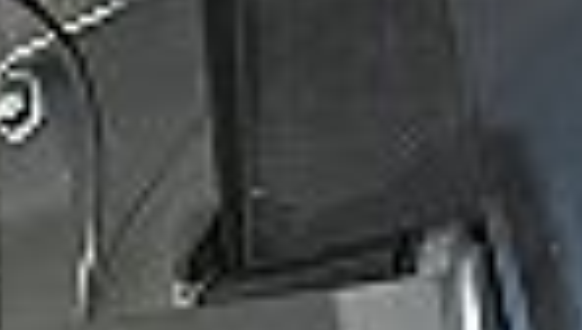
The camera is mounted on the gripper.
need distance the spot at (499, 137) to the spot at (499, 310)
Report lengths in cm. 11.3 centimeters.
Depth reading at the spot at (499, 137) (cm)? 40.5 centimeters.
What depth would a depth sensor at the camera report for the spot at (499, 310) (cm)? 34.2 centimeters.
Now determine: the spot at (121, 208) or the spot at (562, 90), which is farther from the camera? The spot at (121, 208).
